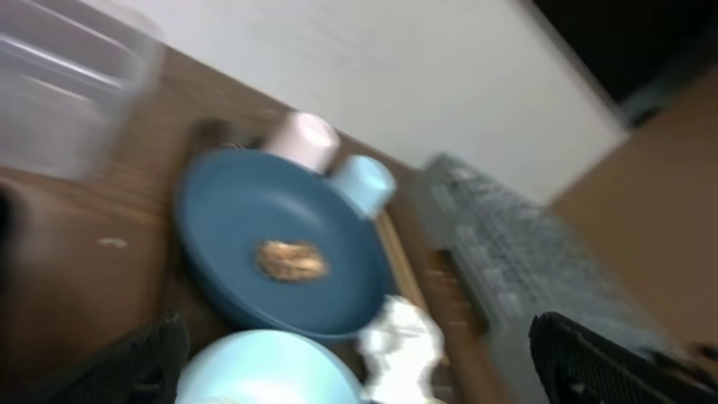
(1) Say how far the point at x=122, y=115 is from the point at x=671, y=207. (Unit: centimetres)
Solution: about 106.1cm
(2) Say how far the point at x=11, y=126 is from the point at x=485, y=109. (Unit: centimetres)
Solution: about 72.4cm
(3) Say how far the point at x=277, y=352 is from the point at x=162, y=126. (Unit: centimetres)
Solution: about 27.7cm
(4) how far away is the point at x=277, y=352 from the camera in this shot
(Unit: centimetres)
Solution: about 23.3cm
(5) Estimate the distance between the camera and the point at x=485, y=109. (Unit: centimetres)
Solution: about 75.3cm
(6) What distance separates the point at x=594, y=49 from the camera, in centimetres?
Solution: about 76.6cm
